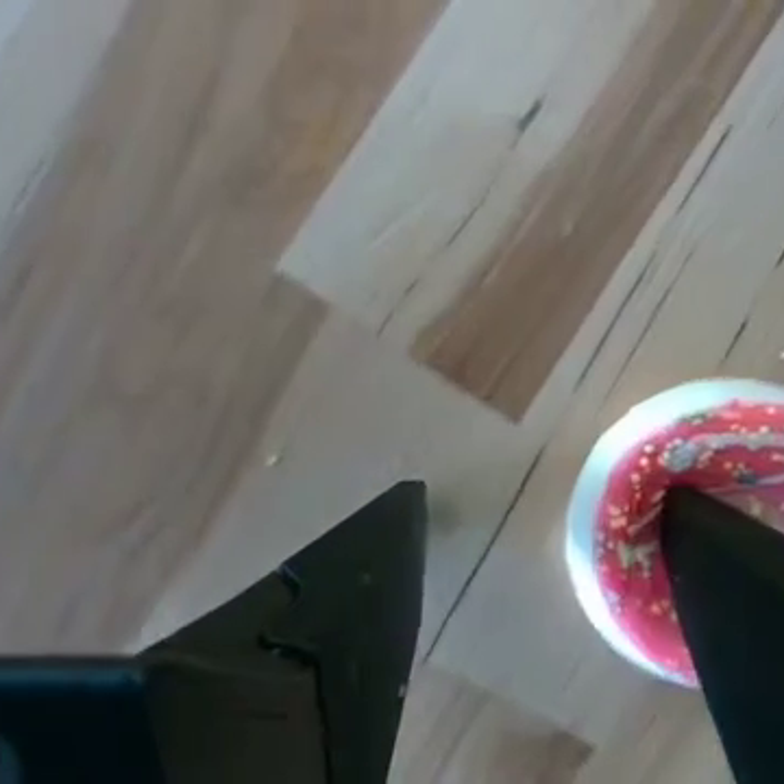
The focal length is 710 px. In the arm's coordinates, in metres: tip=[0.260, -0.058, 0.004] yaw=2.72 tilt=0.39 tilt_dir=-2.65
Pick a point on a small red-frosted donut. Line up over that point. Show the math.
Small red-frosted donut: pixel (750, 491)
Where the gripper would land: (560, 521)
Gap right in the image ≈ 0.025 m
Gap up in the image ≈ 0.006 m
Image right, in the arm's axes = (cos(yaw), sin(yaw)) = (cos(2.72), sin(2.72)) = (-0.912, 0.409)
Image up, in the arm's axes = (-sin(yaw), cos(yaw)) = (-0.409, -0.912)
Move = gap right × image right + gap up × image up = 0.025 × (-0.912, 0.409) + 0.006 × (-0.409, -0.912) = (-0.025, 0.005) m
New position = tip + move = (0.260, -0.058) + (-0.025, 0.005) = (0.235, -0.053) m
Distance to move = √((-0.025)² + 0.005²) = 0.025 m
Lined up before the move (within 0.02 m)? 0.025 ≥ 0.02, so no
